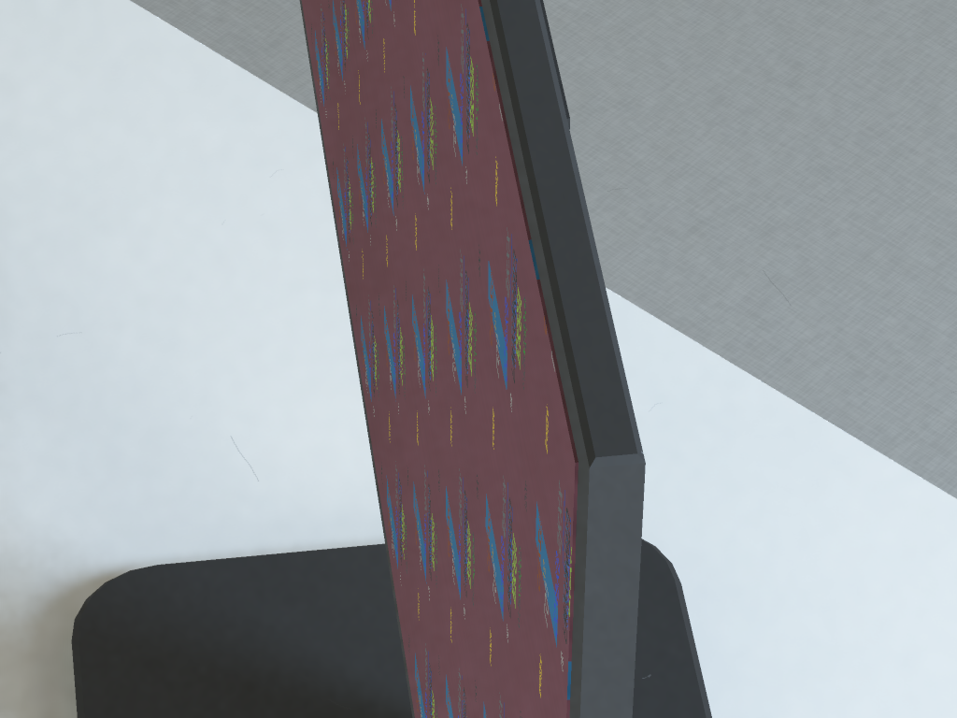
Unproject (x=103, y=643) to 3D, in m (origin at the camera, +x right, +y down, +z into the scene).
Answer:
(-0.103, 0.078, 1.052)

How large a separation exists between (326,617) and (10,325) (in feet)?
0.527

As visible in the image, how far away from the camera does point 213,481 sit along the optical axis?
1111 millimetres

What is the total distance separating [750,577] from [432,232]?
359 mm

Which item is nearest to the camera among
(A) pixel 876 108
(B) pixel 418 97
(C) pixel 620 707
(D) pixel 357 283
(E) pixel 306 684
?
(C) pixel 620 707

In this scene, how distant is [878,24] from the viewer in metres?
2.662

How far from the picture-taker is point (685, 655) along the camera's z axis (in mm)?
1050

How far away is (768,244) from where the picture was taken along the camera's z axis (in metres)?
2.499

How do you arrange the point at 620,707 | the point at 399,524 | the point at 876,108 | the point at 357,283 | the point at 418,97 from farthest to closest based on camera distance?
the point at 876,108 > the point at 357,283 > the point at 399,524 > the point at 418,97 > the point at 620,707

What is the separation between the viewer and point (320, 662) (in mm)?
1048

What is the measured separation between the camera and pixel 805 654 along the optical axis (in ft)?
3.491

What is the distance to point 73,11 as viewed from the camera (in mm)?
1264

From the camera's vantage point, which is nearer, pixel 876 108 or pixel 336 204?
pixel 336 204

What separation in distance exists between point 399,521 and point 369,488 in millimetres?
212

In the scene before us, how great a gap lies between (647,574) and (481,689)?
1.139 ft

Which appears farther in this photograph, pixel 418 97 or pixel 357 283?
pixel 357 283

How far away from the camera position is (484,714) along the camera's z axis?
28.61 inches

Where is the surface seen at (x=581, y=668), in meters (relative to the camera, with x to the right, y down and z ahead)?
(0.015, 0.046, 0.570)

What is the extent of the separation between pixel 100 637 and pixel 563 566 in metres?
0.492

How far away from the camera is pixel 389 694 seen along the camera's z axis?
1040mm

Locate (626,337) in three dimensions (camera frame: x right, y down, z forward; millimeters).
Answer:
(45, -7, 1155)

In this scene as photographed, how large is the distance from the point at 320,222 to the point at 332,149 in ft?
0.565

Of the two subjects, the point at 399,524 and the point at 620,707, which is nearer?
the point at 620,707
